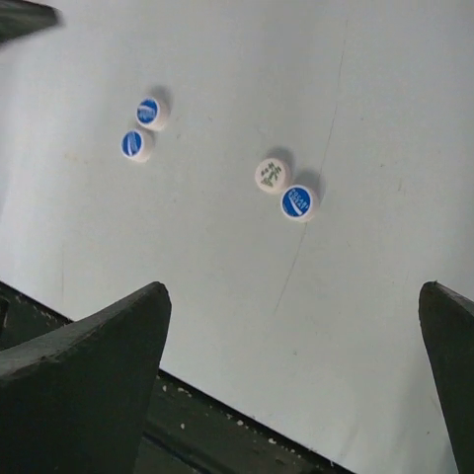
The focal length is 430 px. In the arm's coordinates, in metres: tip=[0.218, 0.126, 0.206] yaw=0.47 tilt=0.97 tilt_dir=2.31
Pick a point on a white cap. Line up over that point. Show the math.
White cap: pixel (272, 177)
Where the gripper would land: (389, 268)
Error right in the picture ≈ -0.096 m
Error up in the picture ≈ 0.077 m
Picture right, in the arm's axes = (cos(yaw), sin(yaw)) = (cos(0.47), sin(0.47)) = (0.892, 0.453)
Picture up, in the arm's axes = (-sin(yaw), cos(yaw)) = (-0.453, 0.892)
Move = error right * picture right + error up * picture up = -0.096 * (0.892, 0.453) + 0.077 * (-0.453, 0.892) = (-0.121, 0.025) m
Goal = tip + move = (0.218, 0.126) + (-0.121, 0.025) = (0.097, 0.151) m
Length of the move = sqrt((-0.121)^2 + 0.025^2) = 0.124 m
Lined up to begin with (within 0.02 m)? 0.124 >= 0.02, so no
